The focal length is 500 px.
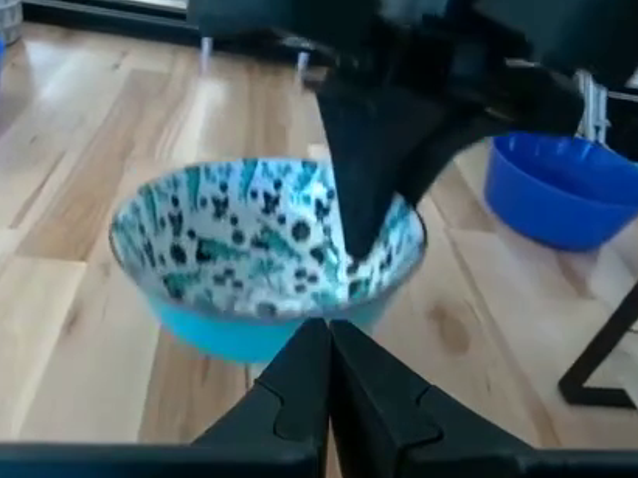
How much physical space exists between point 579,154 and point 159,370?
36.5 cm

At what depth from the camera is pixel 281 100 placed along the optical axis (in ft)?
1.623

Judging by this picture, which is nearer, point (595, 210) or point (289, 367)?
point (289, 367)

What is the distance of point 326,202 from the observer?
23.3 cm

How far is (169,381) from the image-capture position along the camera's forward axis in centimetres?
21.7

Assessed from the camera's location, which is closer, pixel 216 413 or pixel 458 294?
pixel 216 413

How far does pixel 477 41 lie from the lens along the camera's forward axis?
189mm

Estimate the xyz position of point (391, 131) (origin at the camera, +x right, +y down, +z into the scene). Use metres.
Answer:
(0.028, -0.042, 0.201)

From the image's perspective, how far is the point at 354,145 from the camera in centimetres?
20.6

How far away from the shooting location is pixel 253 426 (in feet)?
0.196

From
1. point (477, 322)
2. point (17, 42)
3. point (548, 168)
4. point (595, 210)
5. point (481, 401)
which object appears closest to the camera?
point (481, 401)

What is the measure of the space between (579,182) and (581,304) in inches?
5.28

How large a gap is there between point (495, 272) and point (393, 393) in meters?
0.282

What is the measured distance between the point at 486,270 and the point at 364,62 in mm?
192

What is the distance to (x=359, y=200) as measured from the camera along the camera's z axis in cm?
21.5

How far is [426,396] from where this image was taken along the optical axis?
0.233ft

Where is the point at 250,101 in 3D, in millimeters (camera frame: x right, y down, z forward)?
(-65, -129, 477)

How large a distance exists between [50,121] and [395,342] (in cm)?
30.4

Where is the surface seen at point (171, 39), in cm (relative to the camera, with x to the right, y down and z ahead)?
(-16.6, -22.4, 56.3)

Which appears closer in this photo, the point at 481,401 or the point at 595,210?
the point at 481,401

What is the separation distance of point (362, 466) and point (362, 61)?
15.1cm

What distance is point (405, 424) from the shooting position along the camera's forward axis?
0.063m

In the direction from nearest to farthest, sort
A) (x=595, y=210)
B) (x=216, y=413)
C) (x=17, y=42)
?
(x=216, y=413) < (x=595, y=210) < (x=17, y=42)
